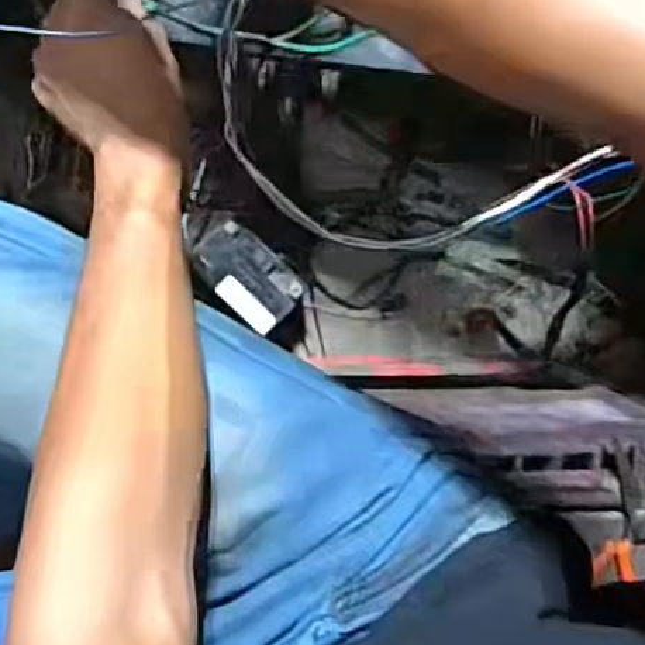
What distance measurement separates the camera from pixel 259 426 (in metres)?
0.483

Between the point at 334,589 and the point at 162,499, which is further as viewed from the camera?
the point at 334,589

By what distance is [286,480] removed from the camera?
1.582 ft

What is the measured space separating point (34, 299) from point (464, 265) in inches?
23.99

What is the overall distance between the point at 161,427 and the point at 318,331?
0.567 metres

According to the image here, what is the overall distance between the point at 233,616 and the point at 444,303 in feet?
1.821

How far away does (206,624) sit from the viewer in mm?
488

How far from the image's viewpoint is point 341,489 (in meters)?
0.496

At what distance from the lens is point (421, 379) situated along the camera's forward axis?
924mm

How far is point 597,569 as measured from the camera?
67.2 cm

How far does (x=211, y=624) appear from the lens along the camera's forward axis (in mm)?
486

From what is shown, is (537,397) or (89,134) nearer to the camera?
(89,134)

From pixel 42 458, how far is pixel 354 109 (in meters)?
0.619

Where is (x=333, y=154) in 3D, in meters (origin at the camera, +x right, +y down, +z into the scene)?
(0.009, -0.186, 0.909)

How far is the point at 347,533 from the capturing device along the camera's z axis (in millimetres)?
489

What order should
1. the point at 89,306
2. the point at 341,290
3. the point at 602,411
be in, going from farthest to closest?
the point at 341,290
the point at 602,411
the point at 89,306

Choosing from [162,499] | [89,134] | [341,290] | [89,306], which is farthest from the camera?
[341,290]

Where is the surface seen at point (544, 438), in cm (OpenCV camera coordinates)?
(17.7, 9.3, 69.8)

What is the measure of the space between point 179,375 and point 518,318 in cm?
65.3

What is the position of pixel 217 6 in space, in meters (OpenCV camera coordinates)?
(-0.078, -0.231, 0.591)

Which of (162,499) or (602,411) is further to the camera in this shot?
(602,411)

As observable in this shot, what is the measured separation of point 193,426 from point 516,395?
1.786 feet

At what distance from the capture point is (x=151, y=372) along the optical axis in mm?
379
